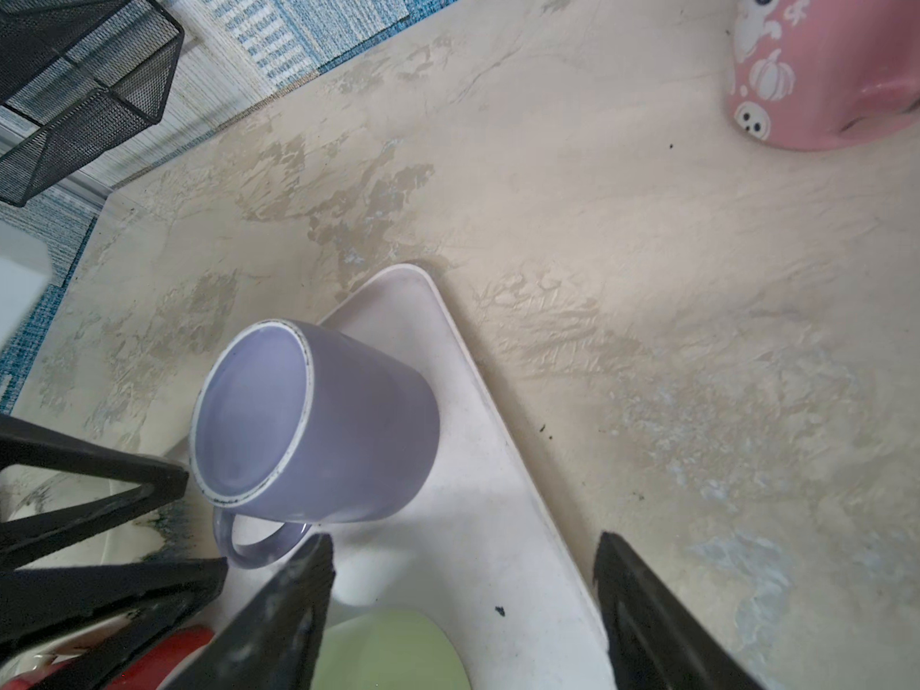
To get to the lavender mug at column 315, row 420, what vertical direction in the photo does the pink mug at column 844, row 68 need to move in?
down
The camera is staying still. Which way should the pink mug at column 844, row 68 move so it's centred from side to side in the photo?
left
Seen from the wrist camera, is moving the pink mug at column 844, row 68 toward the lavender mug at column 315, row 420 a move to the right or to the left?
left
What should the robot do to move the lavender mug at column 315, row 420 to where the tray at column 468, row 556 is? Give the distances along the camera's left/right, up/down and forward/back. [inches] Positive means right and up and forward.
(2.3, -2.7, 1.6)
